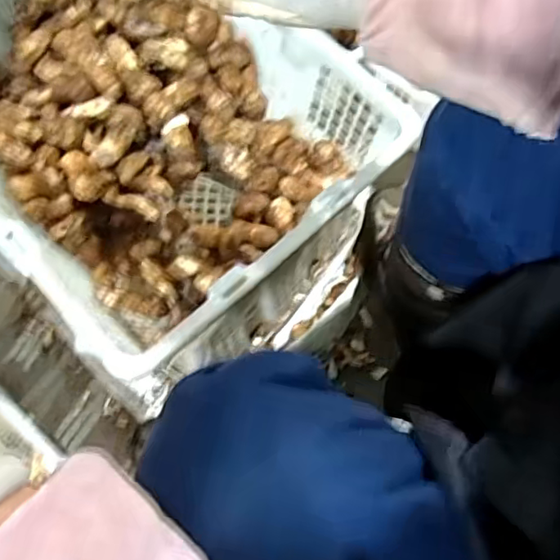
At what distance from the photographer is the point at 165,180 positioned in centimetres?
65.2

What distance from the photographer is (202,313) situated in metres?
0.467

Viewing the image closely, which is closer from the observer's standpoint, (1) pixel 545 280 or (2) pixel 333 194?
(1) pixel 545 280

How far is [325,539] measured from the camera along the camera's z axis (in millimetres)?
312

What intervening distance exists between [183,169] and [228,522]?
42.7 cm

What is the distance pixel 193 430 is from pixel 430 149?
286 mm

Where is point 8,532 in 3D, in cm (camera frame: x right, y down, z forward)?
(-9.2, 8.5, 19.6)

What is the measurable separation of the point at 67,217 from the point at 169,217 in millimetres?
108

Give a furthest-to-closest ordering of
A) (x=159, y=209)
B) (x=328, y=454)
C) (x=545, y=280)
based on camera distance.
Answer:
(x=159, y=209) → (x=545, y=280) → (x=328, y=454)

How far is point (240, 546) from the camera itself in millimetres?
305

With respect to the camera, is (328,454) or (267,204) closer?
(328,454)

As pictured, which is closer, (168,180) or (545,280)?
(545,280)

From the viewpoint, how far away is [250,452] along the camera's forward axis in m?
0.334

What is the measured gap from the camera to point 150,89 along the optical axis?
656mm

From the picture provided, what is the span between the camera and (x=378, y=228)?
2.837ft

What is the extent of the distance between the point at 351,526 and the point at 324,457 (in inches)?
1.49

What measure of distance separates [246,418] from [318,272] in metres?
0.500

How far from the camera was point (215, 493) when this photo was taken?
0.321 meters

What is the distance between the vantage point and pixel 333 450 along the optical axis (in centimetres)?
34.1

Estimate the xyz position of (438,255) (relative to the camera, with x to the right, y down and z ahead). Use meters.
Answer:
(0.154, -0.025, 0.580)

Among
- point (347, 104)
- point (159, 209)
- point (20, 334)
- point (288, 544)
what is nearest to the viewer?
point (288, 544)

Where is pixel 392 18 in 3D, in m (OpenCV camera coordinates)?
(0.070, -0.163, 0.357)
